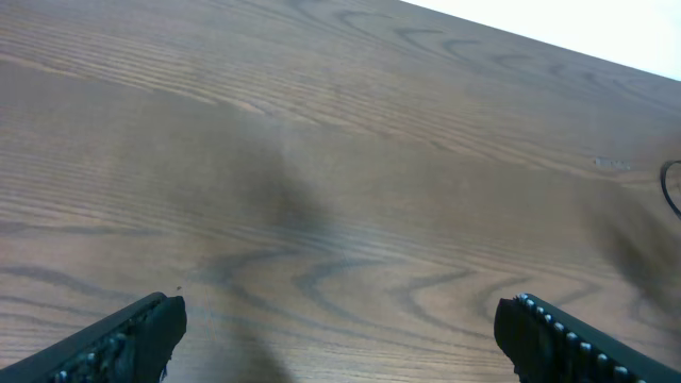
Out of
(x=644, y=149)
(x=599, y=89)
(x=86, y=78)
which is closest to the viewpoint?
(x=86, y=78)

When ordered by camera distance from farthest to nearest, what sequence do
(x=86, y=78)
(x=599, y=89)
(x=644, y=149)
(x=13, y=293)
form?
(x=599, y=89)
(x=644, y=149)
(x=86, y=78)
(x=13, y=293)

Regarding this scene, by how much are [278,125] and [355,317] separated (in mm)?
259

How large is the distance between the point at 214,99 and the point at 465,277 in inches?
15.35

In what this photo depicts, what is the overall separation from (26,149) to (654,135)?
3.268 feet

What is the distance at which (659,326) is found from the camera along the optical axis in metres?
0.46

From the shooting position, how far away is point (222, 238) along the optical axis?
0.37 metres

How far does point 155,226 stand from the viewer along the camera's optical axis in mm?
358

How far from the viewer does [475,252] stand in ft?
1.44

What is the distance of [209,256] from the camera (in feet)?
1.17

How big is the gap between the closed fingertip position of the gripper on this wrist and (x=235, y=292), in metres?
0.28

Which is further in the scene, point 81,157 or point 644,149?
point 644,149

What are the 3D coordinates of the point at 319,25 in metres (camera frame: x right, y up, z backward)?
(-0.039, 0.278, -0.574)

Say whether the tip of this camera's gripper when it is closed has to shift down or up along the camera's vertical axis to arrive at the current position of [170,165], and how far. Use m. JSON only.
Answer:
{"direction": "up", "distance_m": 0.064}

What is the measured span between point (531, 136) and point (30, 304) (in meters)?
0.68

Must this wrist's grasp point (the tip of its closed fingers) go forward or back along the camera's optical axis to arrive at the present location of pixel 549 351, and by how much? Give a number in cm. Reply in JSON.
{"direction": "back", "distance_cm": 2.2}

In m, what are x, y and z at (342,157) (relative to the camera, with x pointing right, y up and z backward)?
(-0.002, 0.045, -0.457)

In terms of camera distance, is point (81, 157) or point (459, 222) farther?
point (459, 222)

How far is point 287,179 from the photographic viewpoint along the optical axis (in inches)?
16.63

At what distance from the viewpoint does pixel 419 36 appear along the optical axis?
2.057ft

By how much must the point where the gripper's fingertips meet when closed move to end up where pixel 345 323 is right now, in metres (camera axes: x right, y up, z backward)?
(0.003, -0.104, -0.264)

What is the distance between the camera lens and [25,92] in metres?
0.39

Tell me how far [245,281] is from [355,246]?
0.422 feet

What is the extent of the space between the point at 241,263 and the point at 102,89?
0.909ft

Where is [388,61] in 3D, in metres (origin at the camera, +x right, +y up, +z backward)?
(0.076, 0.217, -0.573)

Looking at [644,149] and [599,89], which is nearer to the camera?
[644,149]

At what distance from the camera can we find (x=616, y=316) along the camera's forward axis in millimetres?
448
